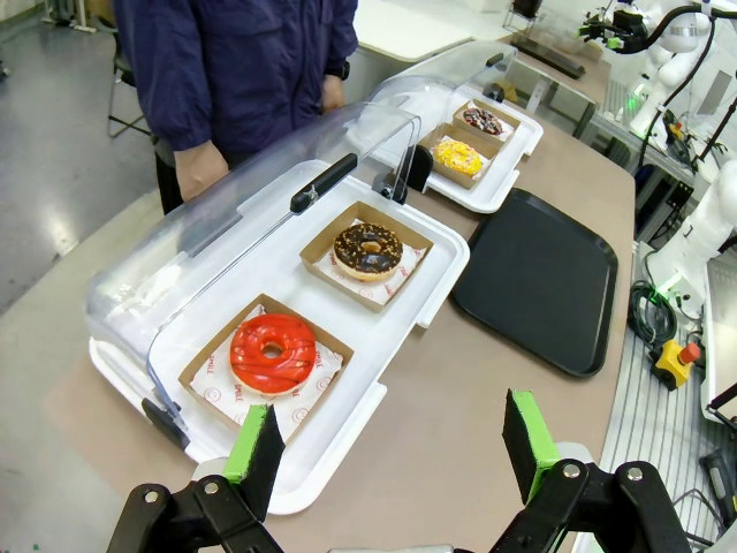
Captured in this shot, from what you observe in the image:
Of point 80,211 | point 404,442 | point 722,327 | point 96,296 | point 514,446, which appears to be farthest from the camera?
point 80,211

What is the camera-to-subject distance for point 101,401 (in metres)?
0.39

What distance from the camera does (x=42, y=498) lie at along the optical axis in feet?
2.82

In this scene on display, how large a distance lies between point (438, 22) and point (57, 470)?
6.829ft

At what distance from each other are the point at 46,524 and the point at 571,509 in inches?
55.62

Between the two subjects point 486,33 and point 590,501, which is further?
point 486,33

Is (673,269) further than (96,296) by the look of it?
Yes

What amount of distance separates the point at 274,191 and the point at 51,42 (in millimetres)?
4307

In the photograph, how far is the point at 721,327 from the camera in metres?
0.77

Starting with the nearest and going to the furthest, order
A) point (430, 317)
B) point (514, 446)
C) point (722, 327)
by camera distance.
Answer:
point (514, 446) < point (430, 317) < point (722, 327)

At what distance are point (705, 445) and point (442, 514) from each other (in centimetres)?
71.1

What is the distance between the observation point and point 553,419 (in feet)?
1.56

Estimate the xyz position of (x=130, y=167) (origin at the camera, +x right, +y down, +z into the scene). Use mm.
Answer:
(-1129, -547, 1714)

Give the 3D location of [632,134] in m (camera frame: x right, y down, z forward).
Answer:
(1.086, -0.609, 1.398)

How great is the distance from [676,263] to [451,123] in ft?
2.14

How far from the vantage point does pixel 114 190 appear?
1611 millimetres

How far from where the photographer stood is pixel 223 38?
50.8 cm

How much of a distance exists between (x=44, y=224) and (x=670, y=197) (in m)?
3.00

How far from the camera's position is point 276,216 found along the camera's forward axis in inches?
14.85

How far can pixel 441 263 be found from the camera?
59.4 cm

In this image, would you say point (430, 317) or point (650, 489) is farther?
point (430, 317)

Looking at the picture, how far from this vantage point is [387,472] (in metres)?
0.41

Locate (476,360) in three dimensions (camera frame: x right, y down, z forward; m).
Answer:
(0.138, 0.099, 0.515)
